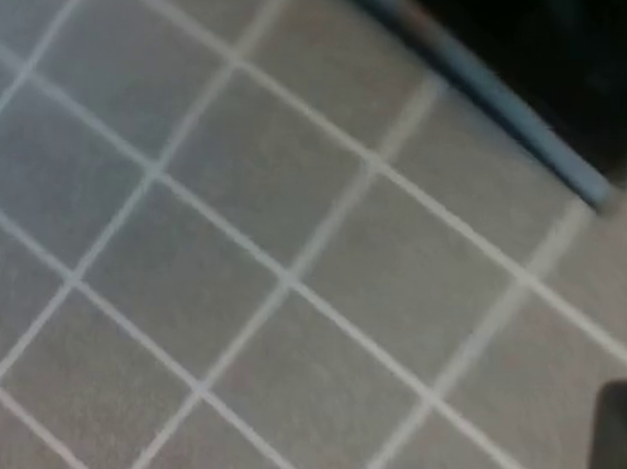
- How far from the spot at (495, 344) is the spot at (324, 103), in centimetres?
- 8.1 centimetres
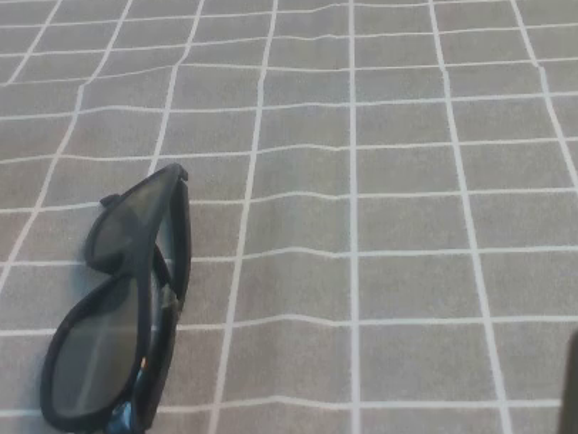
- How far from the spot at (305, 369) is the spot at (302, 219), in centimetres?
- 9.0 centimetres
